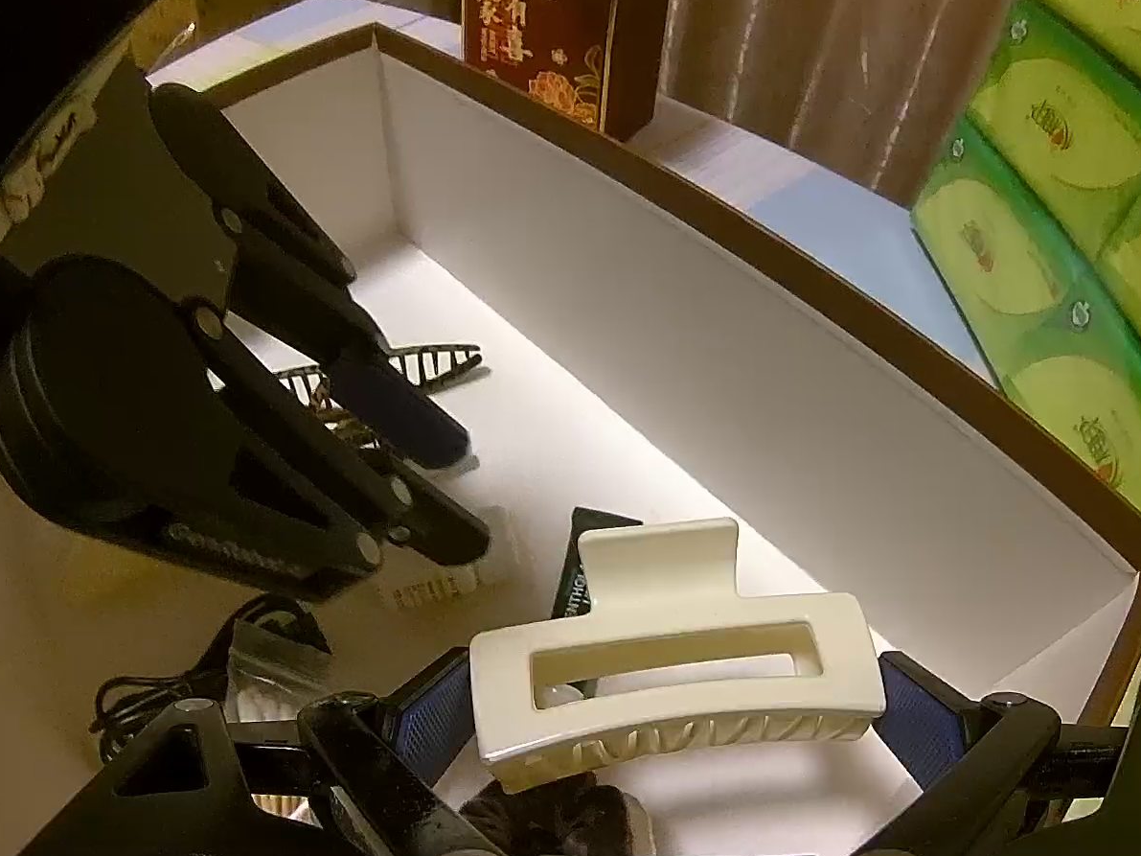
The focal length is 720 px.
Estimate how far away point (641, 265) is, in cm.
23.8
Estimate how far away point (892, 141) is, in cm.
128.6
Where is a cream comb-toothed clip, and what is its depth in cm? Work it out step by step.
Location: (660, 586)
Endpoints: (471, 673), (862, 614)
Size in pixels = sqrt((862 - 471)^2 + (673 - 614)^2) = 395 px
True size ≈ 7.2 cm
Depth = focal length * true size / size in pixels = 720 * 7.2 / 395 = 13.1 cm
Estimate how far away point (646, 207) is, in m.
0.218
